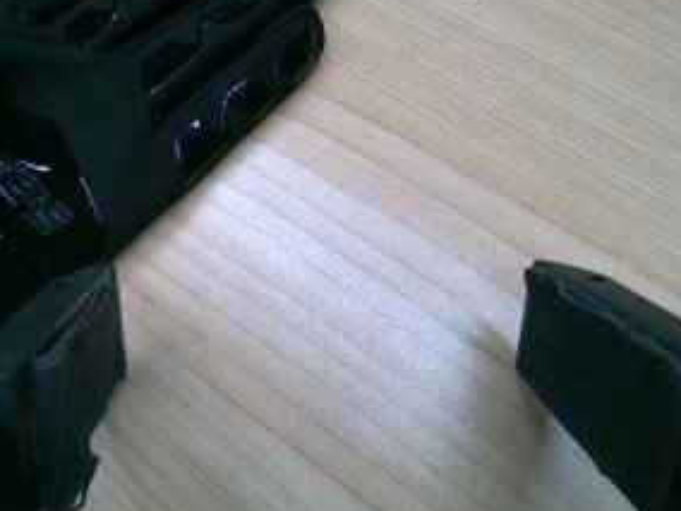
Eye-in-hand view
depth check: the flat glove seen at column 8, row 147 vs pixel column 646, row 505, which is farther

flat glove seen at column 8, row 147

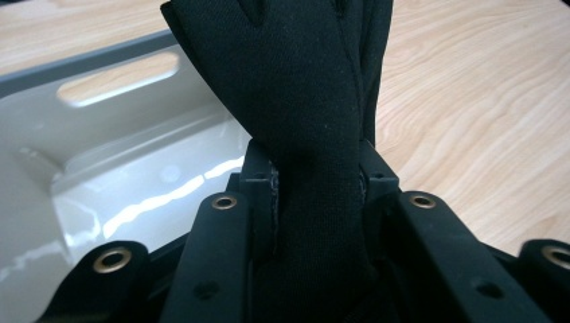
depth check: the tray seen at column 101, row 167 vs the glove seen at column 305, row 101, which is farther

tray

